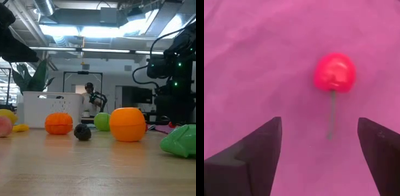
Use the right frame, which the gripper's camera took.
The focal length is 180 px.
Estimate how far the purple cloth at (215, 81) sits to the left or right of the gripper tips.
65 mm to the left.
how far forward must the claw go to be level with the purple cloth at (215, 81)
About 5 mm.
